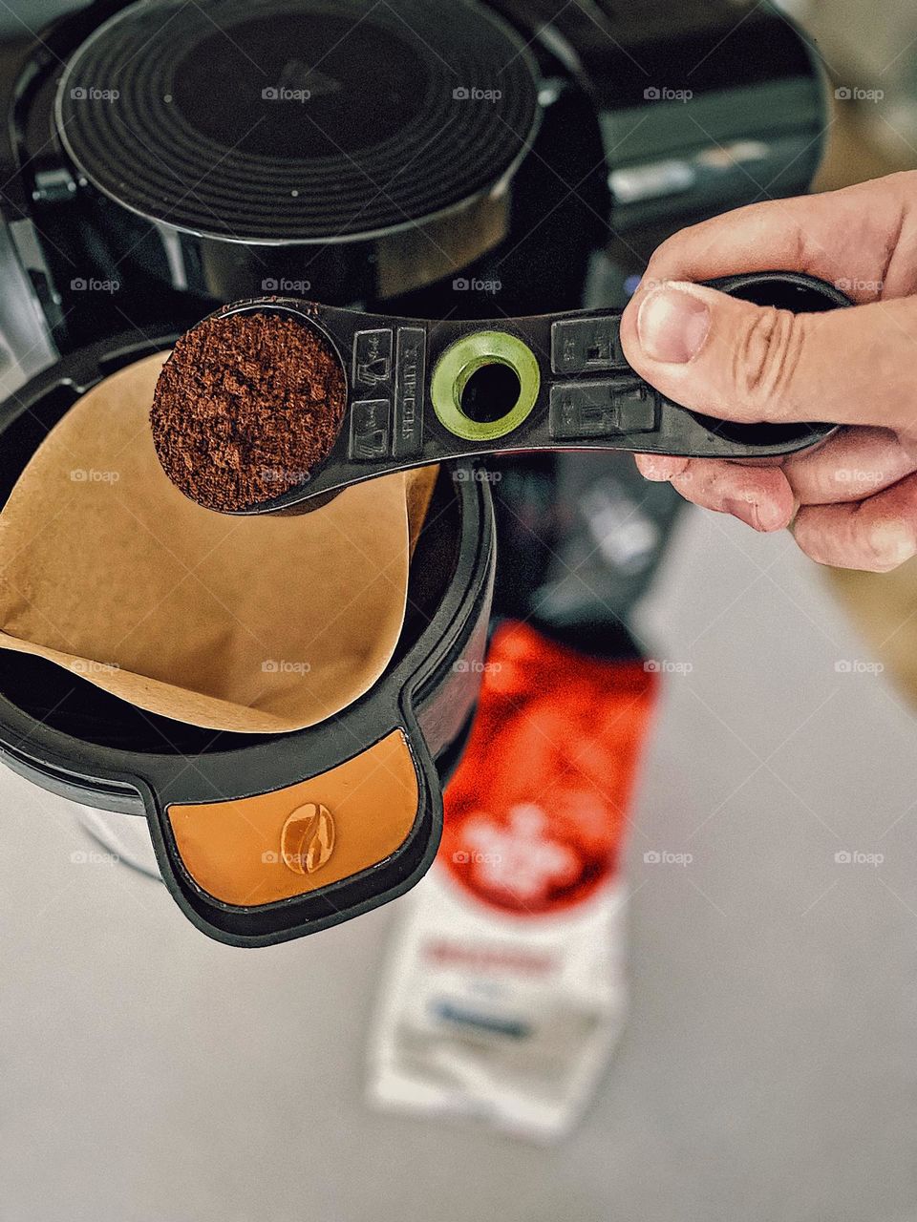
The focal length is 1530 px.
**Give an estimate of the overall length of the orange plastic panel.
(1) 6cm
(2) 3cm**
1

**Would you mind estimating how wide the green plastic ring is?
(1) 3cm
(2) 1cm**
1

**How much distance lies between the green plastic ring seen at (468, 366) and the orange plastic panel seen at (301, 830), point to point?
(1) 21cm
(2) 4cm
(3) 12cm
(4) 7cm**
3

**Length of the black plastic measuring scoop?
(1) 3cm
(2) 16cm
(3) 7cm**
2

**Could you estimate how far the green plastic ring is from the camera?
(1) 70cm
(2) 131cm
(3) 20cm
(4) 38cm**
4

